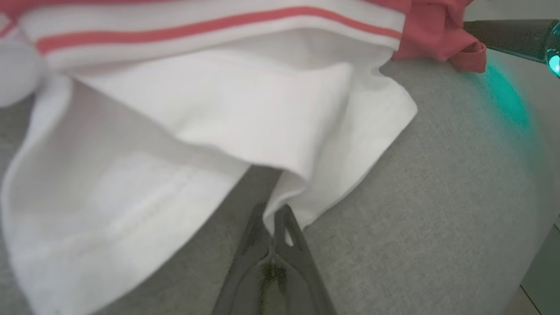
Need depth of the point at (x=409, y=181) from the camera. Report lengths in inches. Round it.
6 in from the camera.
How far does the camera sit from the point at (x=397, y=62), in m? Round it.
I'd say 0.20 m.
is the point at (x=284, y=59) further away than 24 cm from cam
Nope.
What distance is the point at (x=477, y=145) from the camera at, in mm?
204 mm, roughly.
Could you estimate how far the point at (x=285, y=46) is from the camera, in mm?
110 mm or so.
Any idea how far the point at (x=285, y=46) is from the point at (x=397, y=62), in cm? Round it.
It comes to 12 cm.
